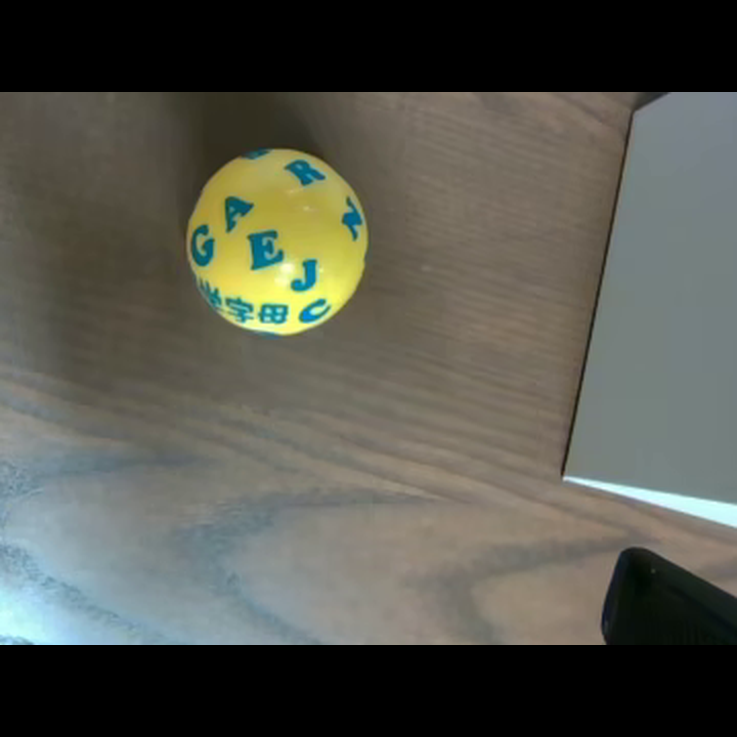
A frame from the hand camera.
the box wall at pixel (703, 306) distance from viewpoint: 27.1 cm
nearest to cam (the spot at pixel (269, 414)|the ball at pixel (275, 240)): the ball at pixel (275, 240)
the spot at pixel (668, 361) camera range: 28.0 cm
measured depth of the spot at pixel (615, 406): 30.3 cm
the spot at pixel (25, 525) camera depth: 23.4 cm
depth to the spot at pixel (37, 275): 23.9 cm
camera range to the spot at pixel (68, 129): 24.5 cm
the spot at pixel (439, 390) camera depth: 30.1 cm
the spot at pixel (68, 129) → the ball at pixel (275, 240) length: 10.8 cm
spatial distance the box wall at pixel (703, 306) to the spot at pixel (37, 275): 25.5 cm
